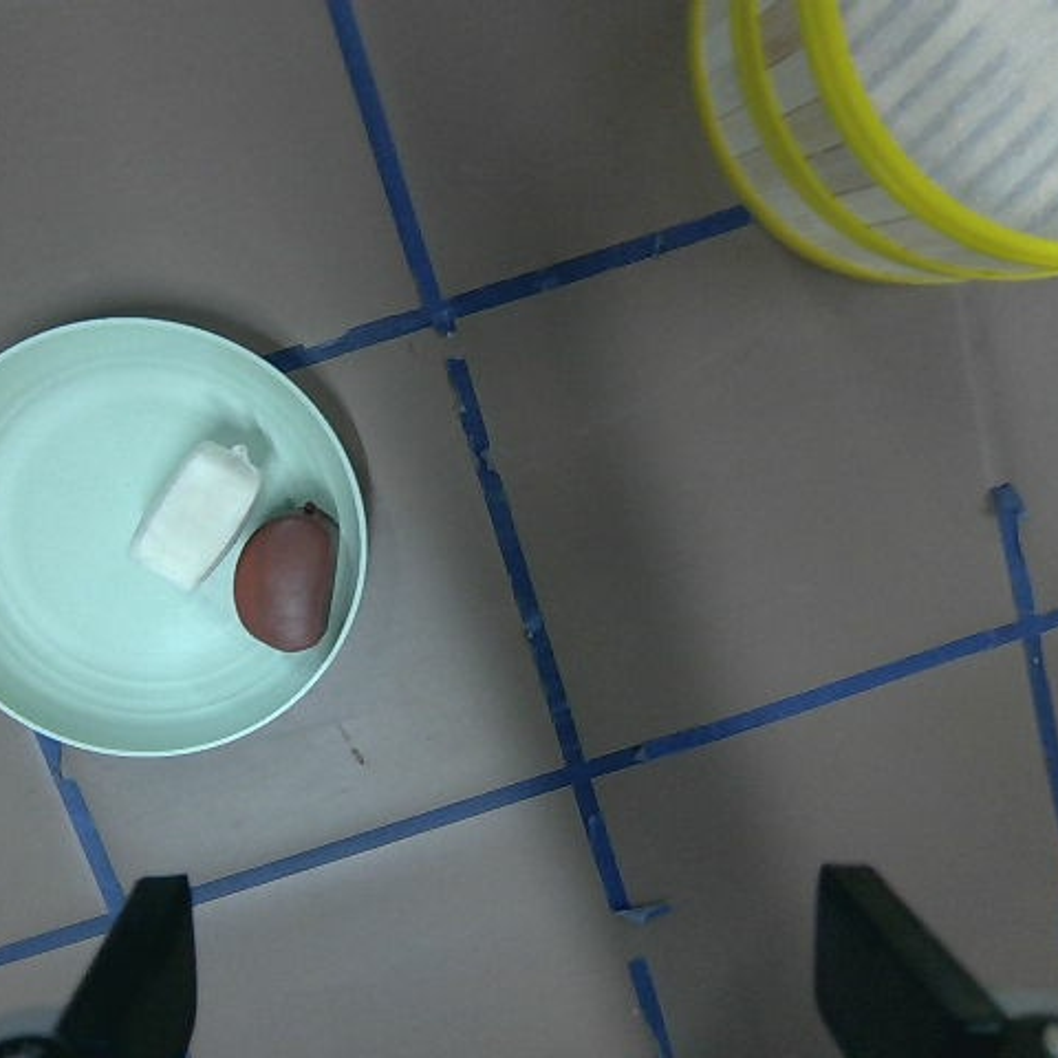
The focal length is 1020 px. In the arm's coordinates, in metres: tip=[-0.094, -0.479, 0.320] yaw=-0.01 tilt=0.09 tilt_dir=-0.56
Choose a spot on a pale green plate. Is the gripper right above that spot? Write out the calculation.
Pale green plate: at (47, 457)
Going straight down, the gripper lands at: (397, 545)
Offset right in the image ≈ -0.157 m
Offset up in the image ≈ 0.046 m
Image right, in the arm's axes = (cos(yaw), sin(yaw)) = (cos(-0.01), sin(-0.01)) = (1.000, -0.010)
Image up, in the arm's axes = (-sin(yaw), cos(yaw)) = (0.010, 1.000)
Move = offset right × image right + offset up × image up = -0.157 × (1.000, -0.010) + 0.046 × (0.010, 1.000) = (-0.157, 0.048) m
New position = tip + move = (-0.094, -0.479) + (-0.157, 0.048) = (-0.251, -0.431) m
Length of the move = √((-0.157)² + 0.048²) = 0.164 m
Lined up (within 0.02 m)? 0.164 ≥ 0.02, so no
